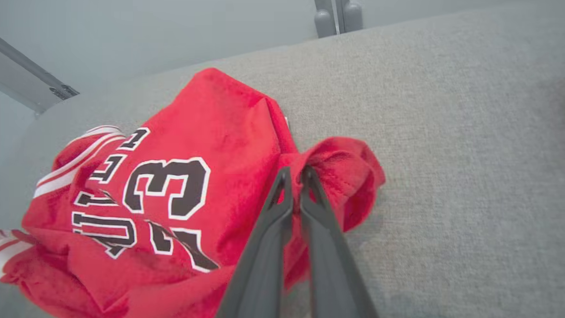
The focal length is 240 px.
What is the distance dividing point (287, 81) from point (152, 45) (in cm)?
61.5

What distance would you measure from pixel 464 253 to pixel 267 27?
0.625 metres

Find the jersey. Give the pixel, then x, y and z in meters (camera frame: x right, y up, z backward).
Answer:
(180, 184), at (-0.070, -0.018, -0.166)

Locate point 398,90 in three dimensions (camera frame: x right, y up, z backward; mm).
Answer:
(108, 64, -218)

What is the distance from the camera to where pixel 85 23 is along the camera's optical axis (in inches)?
25.21

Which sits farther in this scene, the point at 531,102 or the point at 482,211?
the point at 531,102

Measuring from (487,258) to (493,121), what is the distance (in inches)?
4.15

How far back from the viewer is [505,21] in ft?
0.744

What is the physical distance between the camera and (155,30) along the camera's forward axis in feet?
2.104

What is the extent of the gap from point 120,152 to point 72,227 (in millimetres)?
81

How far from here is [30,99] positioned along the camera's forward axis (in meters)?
0.802

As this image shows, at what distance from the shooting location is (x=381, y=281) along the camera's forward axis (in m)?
0.151

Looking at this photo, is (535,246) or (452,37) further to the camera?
(452,37)

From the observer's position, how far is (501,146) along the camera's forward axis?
16.6cm

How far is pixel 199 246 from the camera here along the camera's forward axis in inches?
5.91

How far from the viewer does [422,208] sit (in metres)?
0.163

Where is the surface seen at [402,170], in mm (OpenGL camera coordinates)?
(92, -9, -179)
